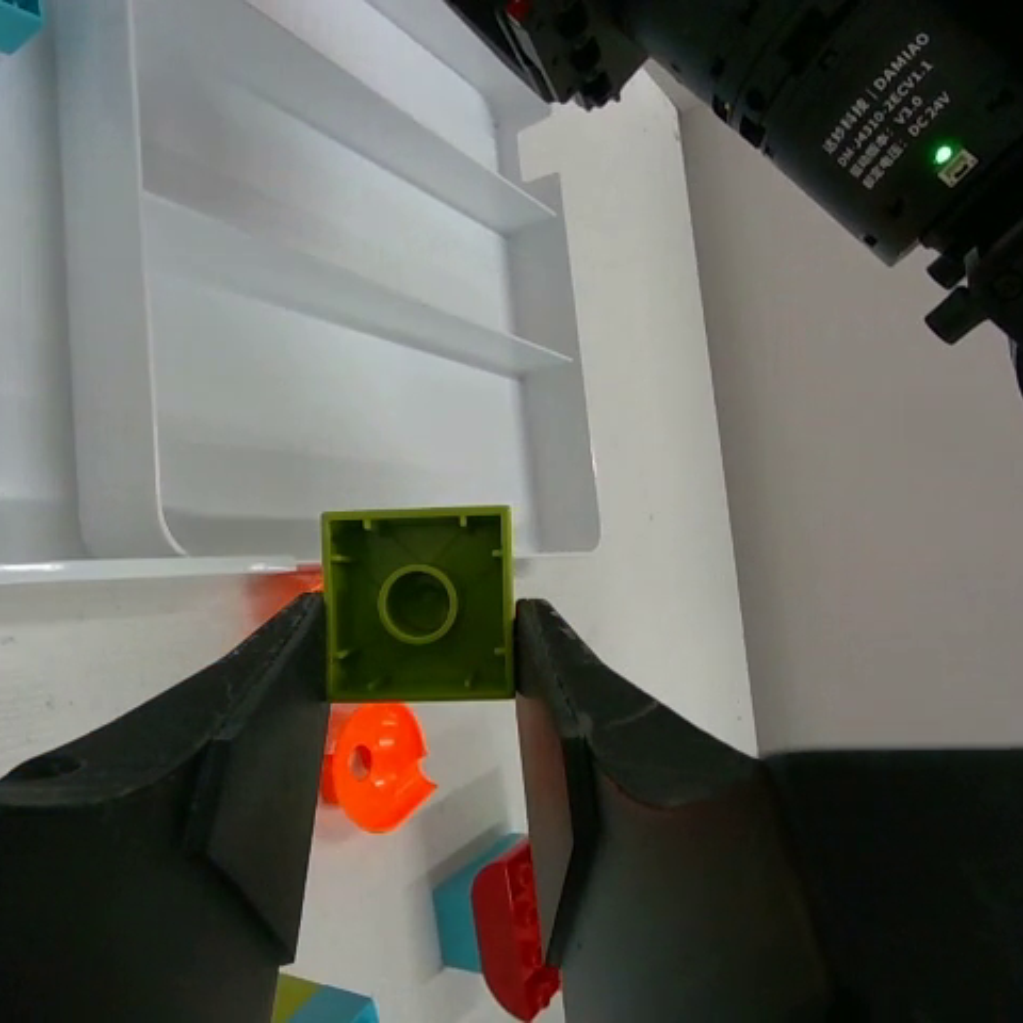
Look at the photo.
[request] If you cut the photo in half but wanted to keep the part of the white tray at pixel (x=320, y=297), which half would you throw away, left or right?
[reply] right
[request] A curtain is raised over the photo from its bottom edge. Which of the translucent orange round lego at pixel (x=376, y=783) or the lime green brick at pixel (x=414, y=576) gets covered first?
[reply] the translucent orange round lego
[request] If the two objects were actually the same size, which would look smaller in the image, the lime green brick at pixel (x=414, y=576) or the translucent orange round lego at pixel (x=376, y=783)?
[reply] the translucent orange round lego
